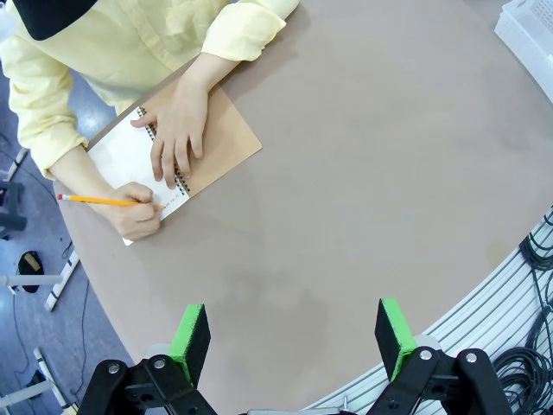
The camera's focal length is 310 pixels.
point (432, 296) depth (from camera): 41.2 centimetres
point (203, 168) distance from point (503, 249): 49.8 centimetres
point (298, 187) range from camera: 45.9 centimetres
